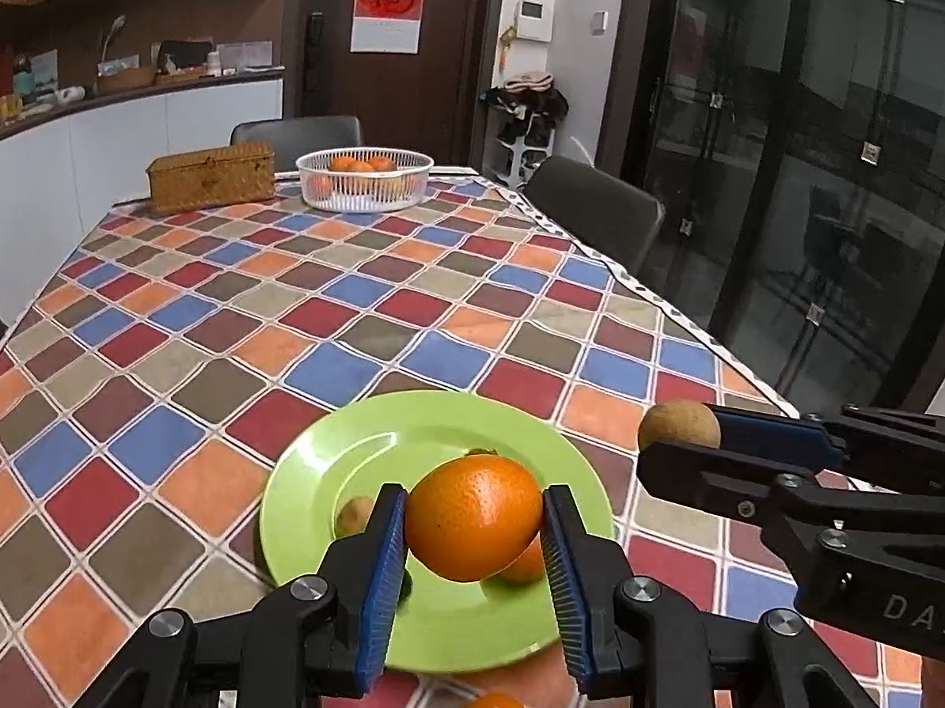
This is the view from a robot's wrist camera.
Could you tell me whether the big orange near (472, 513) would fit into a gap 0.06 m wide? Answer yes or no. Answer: Yes.
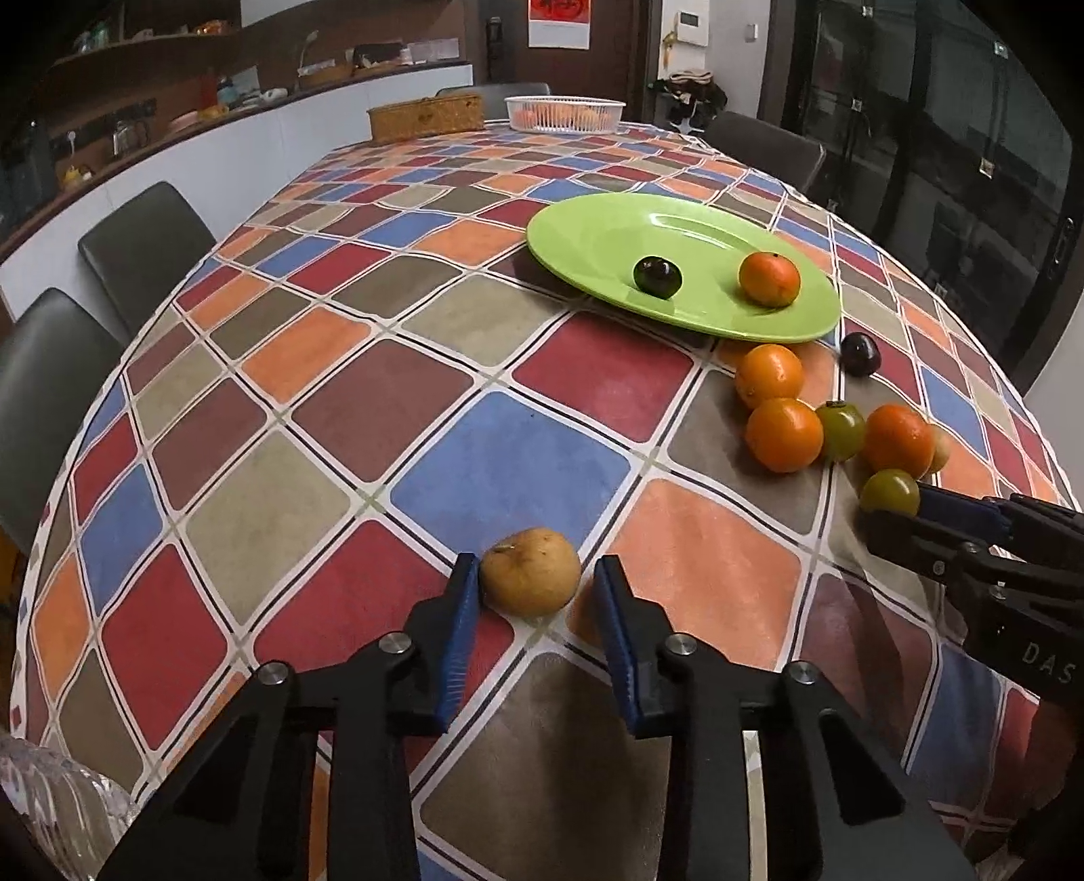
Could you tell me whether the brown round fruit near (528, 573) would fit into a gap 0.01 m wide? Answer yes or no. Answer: No.
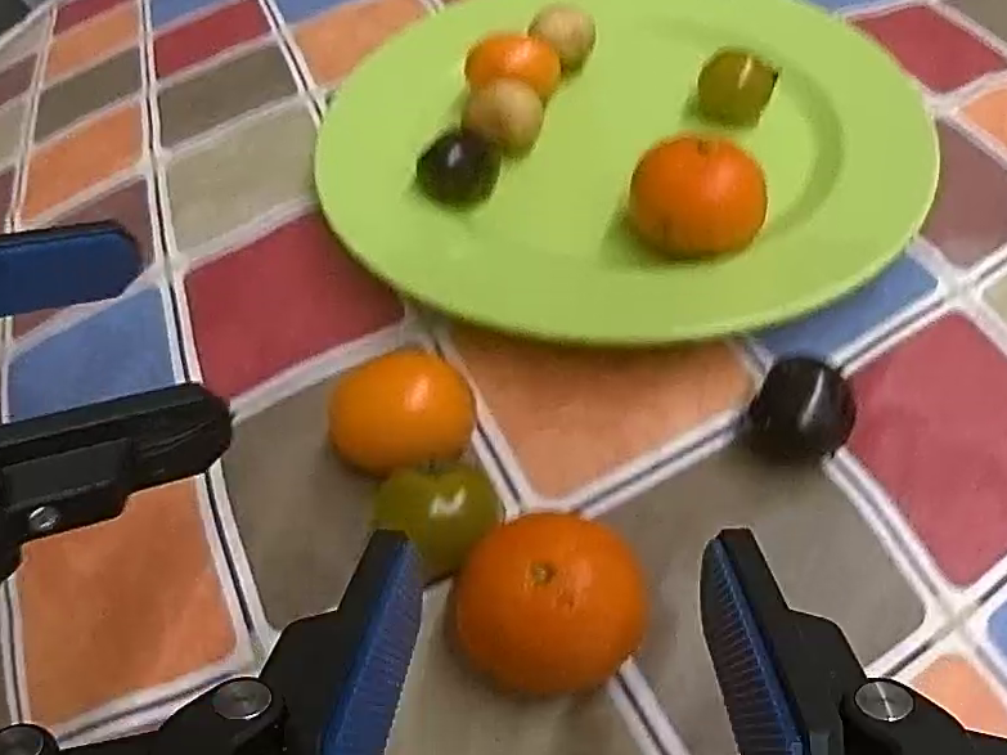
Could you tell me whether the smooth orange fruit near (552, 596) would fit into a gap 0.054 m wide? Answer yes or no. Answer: Yes.
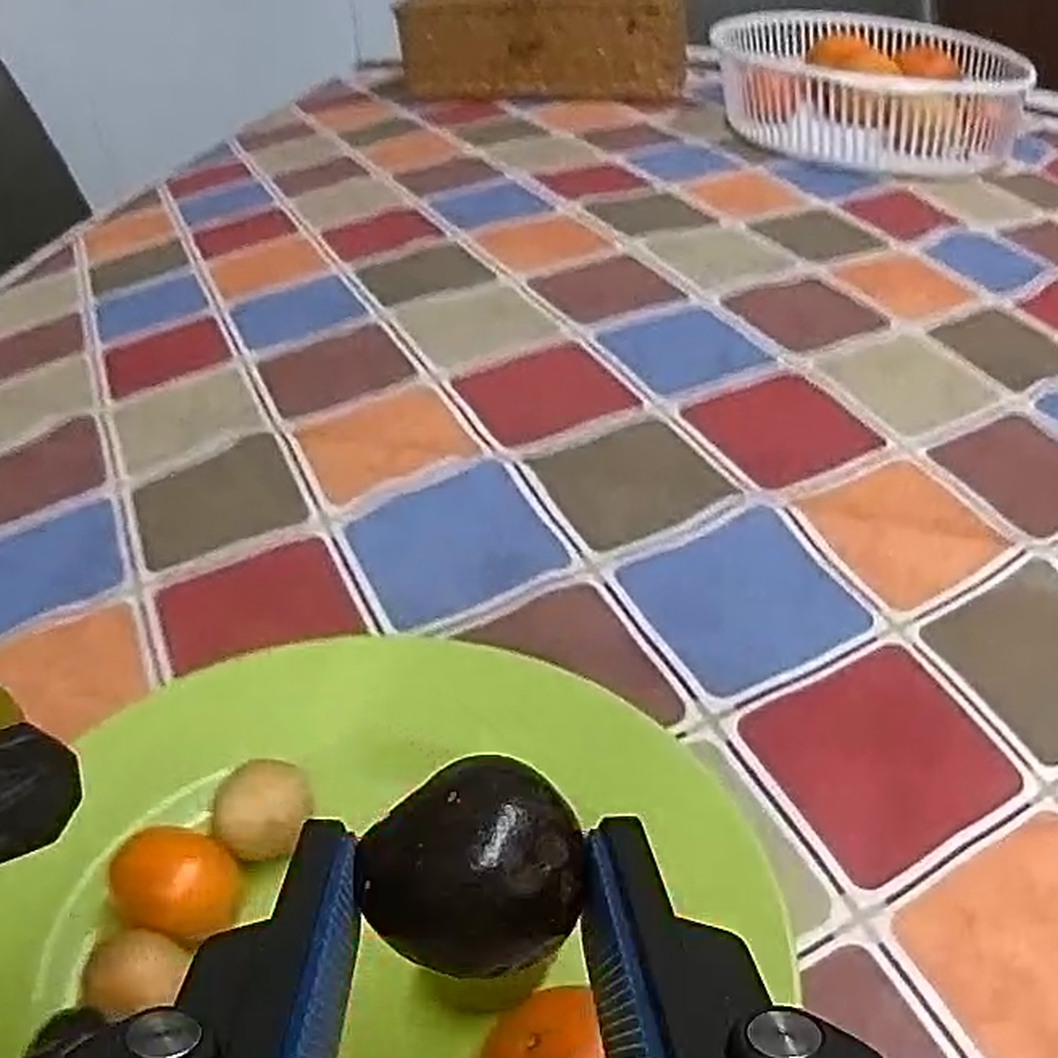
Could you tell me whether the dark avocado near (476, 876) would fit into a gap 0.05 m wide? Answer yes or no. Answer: Yes.
